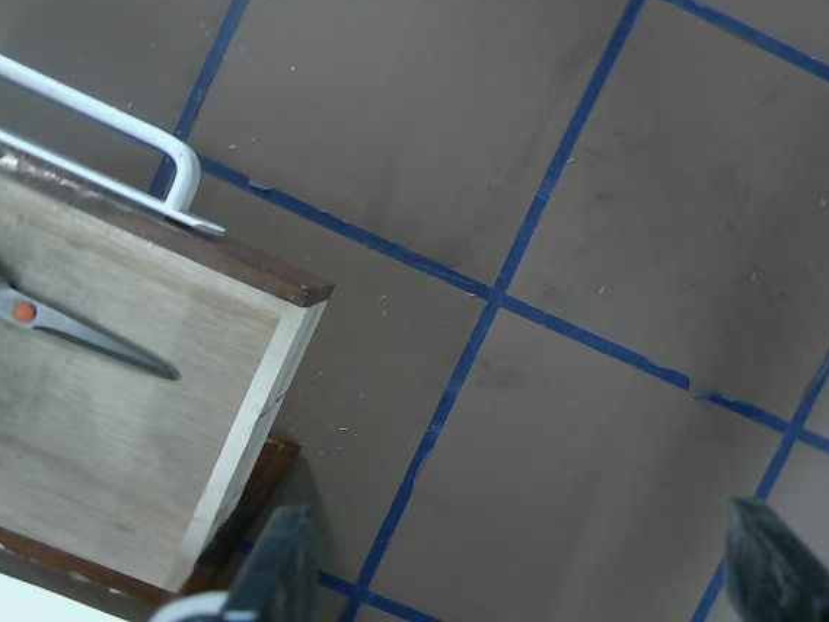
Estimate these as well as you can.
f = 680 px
1. How far ahead along the tool axis is the scissors near x=19, y=309 from the TCP? [mm] No need to be exact.
179 mm
2. To aim at the scissors near x=19, y=309, where should the TCP go, across and up or down? [mm] No need to be exact.
left: 238 mm / up: 21 mm
